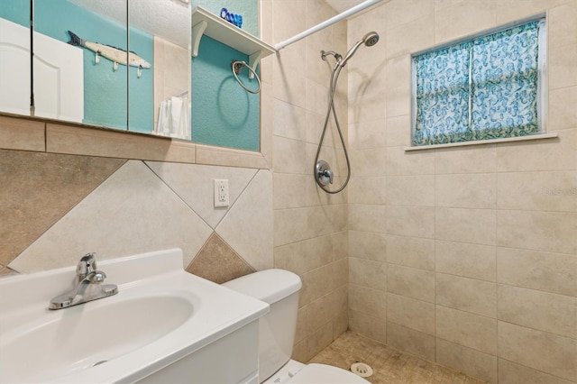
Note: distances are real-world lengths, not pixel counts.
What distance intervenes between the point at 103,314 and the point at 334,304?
1.53m

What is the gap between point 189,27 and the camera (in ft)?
3.37

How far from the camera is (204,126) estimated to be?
1156 millimetres

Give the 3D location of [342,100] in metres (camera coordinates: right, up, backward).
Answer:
(0.41, 0.70, -2.01)

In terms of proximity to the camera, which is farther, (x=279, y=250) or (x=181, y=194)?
(x=279, y=250)

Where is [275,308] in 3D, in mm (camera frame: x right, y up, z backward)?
(-54, -482, -1088)

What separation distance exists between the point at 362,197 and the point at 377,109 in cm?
65

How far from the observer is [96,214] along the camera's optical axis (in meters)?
0.85

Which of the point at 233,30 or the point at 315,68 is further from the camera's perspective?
the point at 315,68

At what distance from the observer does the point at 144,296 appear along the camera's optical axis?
814 mm

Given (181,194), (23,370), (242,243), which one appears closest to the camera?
(23,370)

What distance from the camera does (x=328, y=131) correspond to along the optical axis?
74.1 inches

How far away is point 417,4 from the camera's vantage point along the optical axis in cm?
173

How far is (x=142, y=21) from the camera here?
94 cm

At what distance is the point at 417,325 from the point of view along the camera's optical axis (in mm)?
1759

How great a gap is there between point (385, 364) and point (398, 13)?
2.34 meters

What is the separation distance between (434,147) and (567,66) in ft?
2.23

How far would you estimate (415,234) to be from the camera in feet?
5.79

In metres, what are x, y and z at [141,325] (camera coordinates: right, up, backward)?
(-0.44, -0.40, -0.79)

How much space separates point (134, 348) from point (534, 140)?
1971 mm

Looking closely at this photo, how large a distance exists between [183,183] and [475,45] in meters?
1.84

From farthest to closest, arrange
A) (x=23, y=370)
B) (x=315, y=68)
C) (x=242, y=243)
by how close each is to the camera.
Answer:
1. (x=315, y=68)
2. (x=242, y=243)
3. (x=23, y=370)
